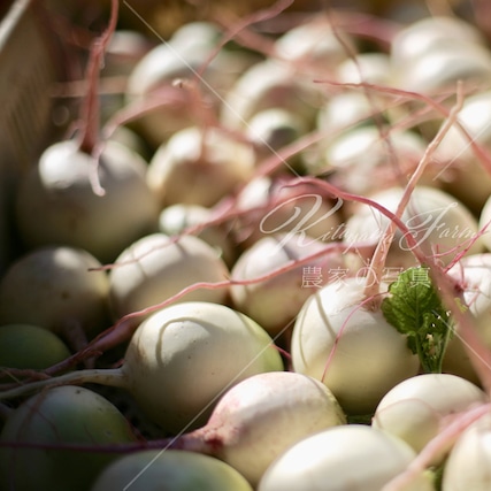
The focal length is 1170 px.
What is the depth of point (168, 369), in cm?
64.6
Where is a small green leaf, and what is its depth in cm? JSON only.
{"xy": [419, 316], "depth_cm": 64.9}
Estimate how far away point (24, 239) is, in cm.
80.1
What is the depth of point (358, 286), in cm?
67.2
